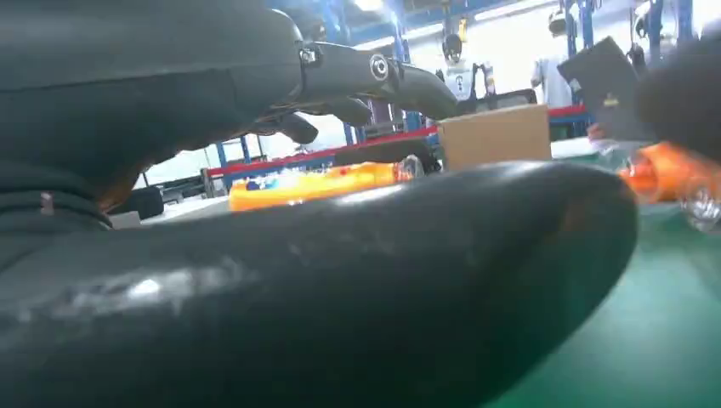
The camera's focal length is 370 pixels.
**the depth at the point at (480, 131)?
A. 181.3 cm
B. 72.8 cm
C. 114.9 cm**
B

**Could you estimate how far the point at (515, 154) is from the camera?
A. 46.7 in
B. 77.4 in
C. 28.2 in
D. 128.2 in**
C

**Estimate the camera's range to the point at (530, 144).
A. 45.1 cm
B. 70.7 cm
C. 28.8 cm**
B

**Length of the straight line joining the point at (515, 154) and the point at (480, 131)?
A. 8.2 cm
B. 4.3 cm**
A

